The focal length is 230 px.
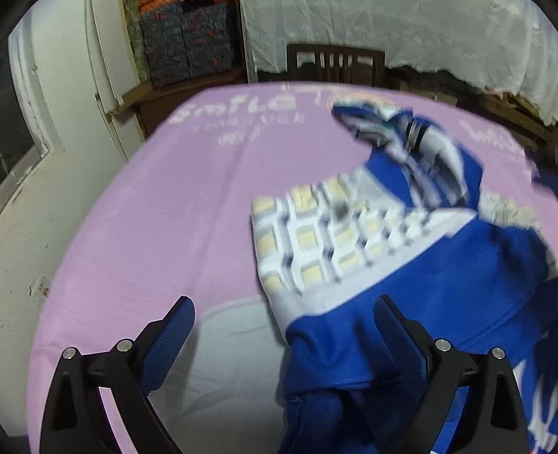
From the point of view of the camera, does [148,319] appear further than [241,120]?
No

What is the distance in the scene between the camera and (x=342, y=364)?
0.308 feet

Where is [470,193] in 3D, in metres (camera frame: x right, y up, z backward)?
(0.207, 0.039, -0.180)

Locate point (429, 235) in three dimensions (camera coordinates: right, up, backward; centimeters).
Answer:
(12.8, -0.6, -16.3)

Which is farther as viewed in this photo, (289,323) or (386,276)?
(386,276)

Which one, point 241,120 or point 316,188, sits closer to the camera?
point 316,188

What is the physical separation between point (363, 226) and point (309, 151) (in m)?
0.133

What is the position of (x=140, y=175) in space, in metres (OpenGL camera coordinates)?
(-0.192, 0.073, -0.267)

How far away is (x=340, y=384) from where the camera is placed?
0.284 ft

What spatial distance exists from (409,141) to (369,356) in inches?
10.22

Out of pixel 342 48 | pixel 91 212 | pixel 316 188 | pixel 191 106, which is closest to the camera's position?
pixel 316 188

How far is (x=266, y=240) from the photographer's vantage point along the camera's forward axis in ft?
0.564

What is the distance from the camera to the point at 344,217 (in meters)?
0.182

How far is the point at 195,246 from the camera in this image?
7.22 inches

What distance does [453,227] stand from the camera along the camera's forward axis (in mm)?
161

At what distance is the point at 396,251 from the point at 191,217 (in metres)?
0.184

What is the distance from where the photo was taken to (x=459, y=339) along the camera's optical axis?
0.103 meters

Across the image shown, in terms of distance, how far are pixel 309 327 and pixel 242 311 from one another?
5.2 centimetres

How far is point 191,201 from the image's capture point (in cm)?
22.2

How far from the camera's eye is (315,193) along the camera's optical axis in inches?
7.77

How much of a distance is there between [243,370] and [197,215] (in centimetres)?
14.4

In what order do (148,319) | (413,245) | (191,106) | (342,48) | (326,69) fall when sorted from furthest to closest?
(326,69), (342,48), (191,106), (413,245), (148,319)

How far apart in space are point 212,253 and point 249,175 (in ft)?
0.338
